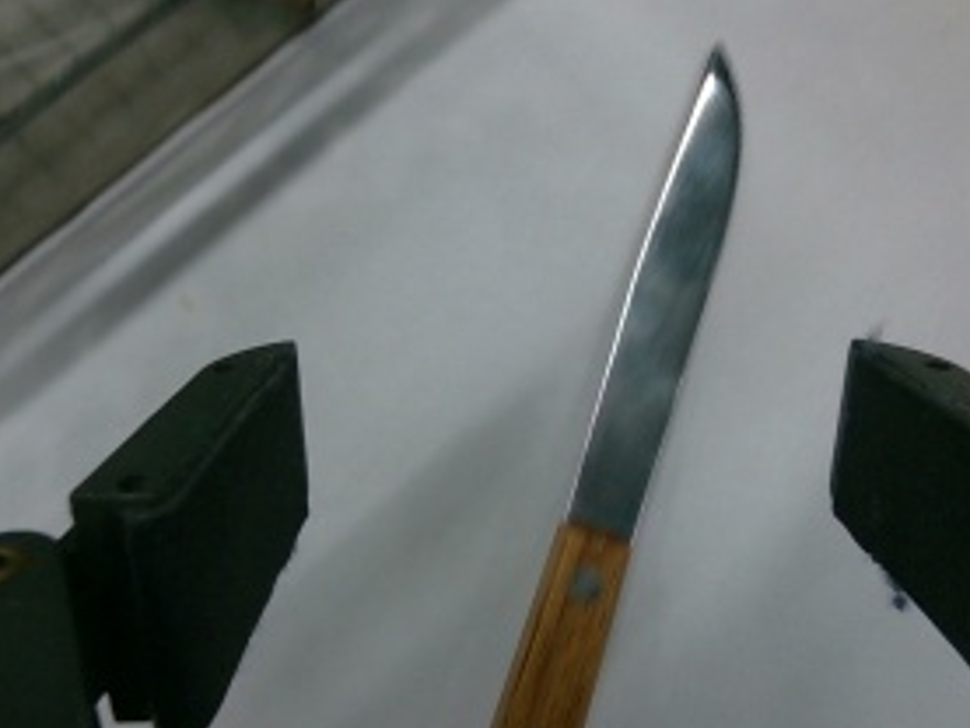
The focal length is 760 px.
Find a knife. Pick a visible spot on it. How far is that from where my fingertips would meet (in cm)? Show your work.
Where the fingertips would meet: pixel (575, 383), depth ≈ 11.4 cm
Knife: pixel (646, 372), depth ≈ 14.9 cm
Forward = object depth − fingertip depth = 14.9 − 11.4 = 3.5 cm
Right of the fingertips ≈ 1.7 cm
Down from the fingertips ≈ 0.0 cm
Distance = √(forward² + right² + down²) = √(3.5² + 1.7² + 0.0²) = 3.9 cm
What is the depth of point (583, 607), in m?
0.131
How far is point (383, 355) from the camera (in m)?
0.150
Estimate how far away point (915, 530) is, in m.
0.083
